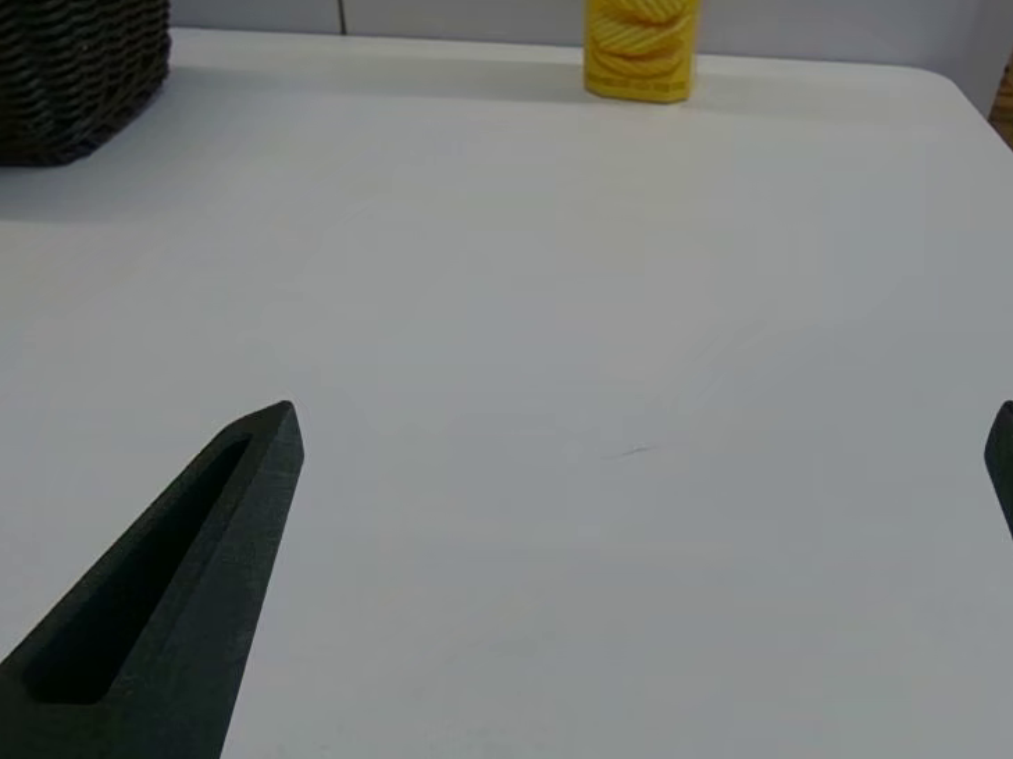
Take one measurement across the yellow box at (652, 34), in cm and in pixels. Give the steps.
True span ≈ 6.7 cm
Opposite edges: (584, 34), (695, 34)
Apparent span = 695 - 584 = 111 px
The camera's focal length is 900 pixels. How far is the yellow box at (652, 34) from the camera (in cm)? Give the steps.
Distance = focal length · true span / apparent span = 900 · 6.7 / 111 = 54.3 cm
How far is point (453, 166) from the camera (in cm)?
47.2
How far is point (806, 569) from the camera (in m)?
0.27
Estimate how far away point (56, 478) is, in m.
0.28
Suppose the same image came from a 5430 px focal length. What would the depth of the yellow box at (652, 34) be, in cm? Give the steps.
Distance = focal length · true span / apparent span = 5430 · 6.7 / 111 = 327.8 cm
